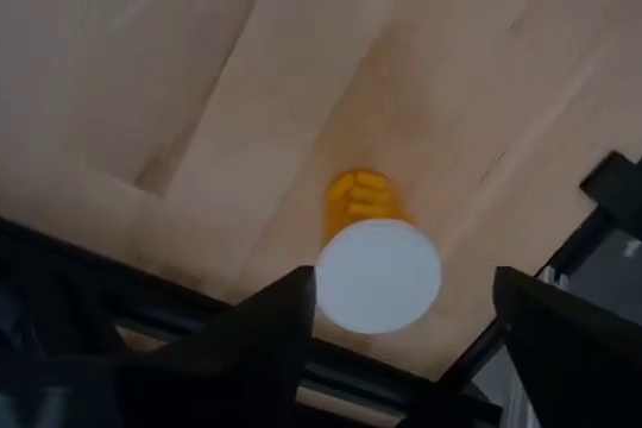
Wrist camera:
[request] From fingertips to the upright orange vial, what's the distance?
[reply] 2.4 centimeters
